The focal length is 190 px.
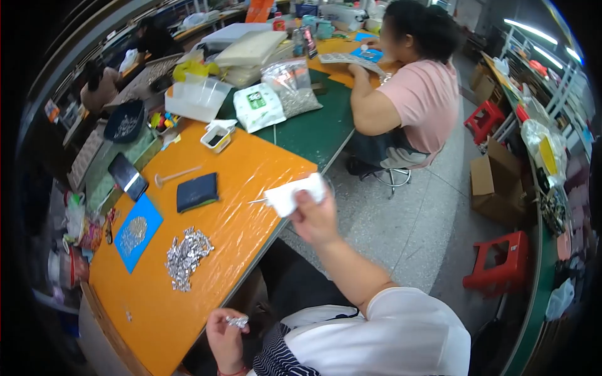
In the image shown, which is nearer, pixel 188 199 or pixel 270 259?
pixel 188 199

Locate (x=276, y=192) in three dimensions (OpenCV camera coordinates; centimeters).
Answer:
(-3.8, 0.8, 21.4)

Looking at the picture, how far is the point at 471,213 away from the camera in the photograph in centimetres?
114.6

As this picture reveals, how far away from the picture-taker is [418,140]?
0.653 m

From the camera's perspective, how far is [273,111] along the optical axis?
0.488 meters

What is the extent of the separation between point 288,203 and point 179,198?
33.0 centimetres

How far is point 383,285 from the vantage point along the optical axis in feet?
1.025

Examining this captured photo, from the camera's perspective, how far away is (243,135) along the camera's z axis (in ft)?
1.655

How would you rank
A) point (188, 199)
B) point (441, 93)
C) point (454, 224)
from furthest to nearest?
point (454, 224) → point (441, 93) → point (188, 199)

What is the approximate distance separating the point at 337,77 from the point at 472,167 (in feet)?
4.724

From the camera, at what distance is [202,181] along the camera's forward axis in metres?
0.400

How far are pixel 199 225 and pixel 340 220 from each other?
2.999 ft

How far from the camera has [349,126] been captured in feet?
1.754

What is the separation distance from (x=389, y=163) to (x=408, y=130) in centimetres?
22.7

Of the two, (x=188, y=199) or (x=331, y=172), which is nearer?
(x=188, y=199)

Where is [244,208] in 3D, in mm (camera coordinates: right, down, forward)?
(-142, 50, 398)

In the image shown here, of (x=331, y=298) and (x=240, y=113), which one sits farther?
(x=240, y=113)

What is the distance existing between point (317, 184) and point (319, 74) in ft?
2.030

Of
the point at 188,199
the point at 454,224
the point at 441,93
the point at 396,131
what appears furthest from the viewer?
the point at 454,224

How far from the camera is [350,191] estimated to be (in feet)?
4.163

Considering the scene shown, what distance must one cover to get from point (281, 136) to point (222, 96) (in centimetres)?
24.5

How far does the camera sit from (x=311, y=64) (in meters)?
0.709

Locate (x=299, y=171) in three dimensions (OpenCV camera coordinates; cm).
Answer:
(-2.4, -3.1, 44.4)
